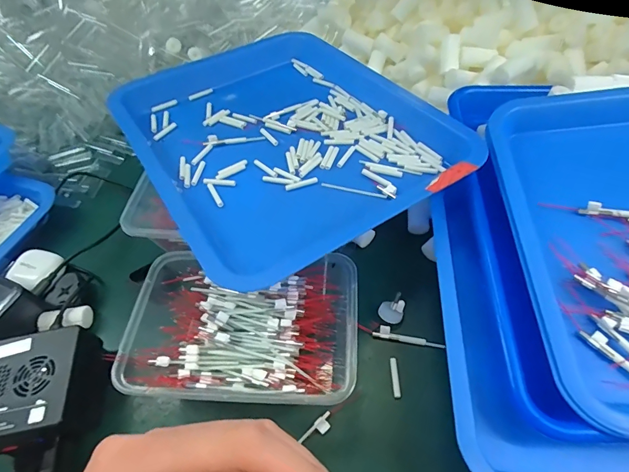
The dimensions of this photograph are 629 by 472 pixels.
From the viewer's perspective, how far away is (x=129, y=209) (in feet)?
1.212

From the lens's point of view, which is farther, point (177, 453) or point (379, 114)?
point (379, 114)

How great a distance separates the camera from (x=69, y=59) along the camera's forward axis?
0.531 metres

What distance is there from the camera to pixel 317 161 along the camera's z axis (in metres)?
0.377

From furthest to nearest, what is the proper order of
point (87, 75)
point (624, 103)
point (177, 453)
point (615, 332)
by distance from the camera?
point (87, 75), point (624, 103), point (615, 332), point (177, 453)

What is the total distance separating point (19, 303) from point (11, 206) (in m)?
0.169

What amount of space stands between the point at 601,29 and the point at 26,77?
696 mm

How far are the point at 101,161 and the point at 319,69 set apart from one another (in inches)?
11.90

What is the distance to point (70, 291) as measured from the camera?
0.372 meters

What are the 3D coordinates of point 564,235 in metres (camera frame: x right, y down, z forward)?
(0.198, 0.000, 0.311)

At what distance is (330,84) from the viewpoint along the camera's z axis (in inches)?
18.37

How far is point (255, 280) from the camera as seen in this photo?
10.47 inches

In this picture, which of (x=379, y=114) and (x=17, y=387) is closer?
(x=17, y=387)

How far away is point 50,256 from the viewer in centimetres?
39.7

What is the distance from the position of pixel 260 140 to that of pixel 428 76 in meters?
0.222

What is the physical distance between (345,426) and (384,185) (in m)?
0.200

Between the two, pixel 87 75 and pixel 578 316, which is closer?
pixel 578 316

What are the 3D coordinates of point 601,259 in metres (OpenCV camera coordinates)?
(0.218, 0.018, 0.297)

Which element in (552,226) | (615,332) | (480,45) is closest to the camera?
(615,332)

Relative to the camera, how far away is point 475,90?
398mm

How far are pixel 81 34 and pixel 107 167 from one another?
0.201 m

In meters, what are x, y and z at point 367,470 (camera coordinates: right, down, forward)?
(0.039, 0.172, 0.288)

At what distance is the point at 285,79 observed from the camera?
486mm
